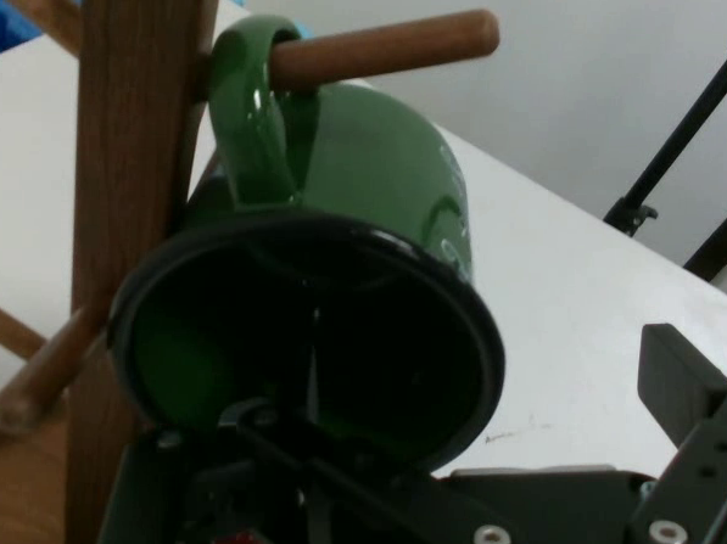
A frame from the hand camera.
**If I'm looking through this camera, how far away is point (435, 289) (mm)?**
149 millimetres

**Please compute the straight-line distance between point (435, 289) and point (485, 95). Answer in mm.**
964 millimetres

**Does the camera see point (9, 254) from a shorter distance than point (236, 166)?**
nope

